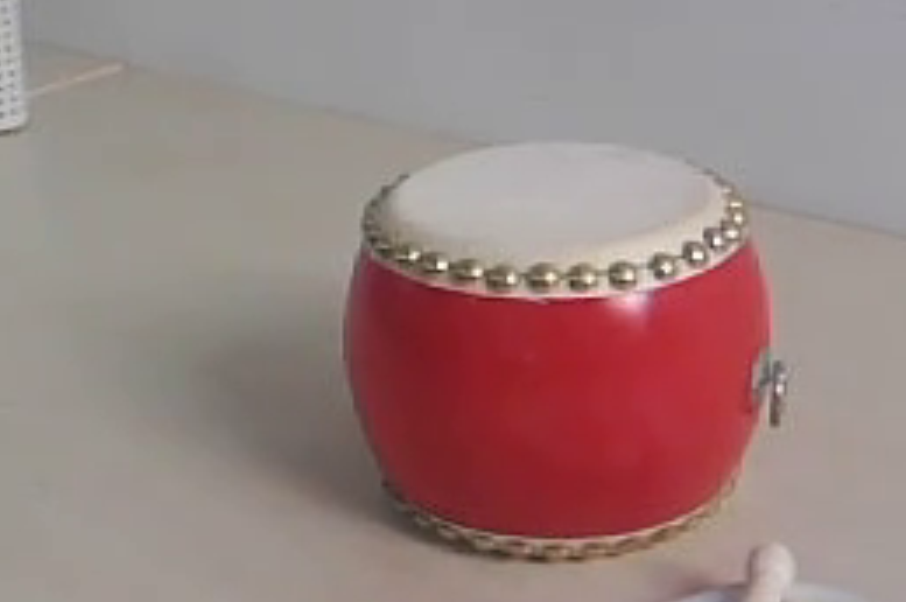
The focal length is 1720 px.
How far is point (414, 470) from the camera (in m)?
0.56
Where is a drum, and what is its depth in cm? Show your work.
Position in the image: (568, 376)
Edges: (354, 397), (769, 298)
Span in pixels = sqrt((769 - 354)^2 + (397 - 298)^2) = 427 px
Actual span: about 13.6 cm
Depth = focal length * actual span / span in pixels = 1720 * 13.6 / 427 = 54.8 cm
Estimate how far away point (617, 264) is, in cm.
51.1
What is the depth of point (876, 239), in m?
0.78
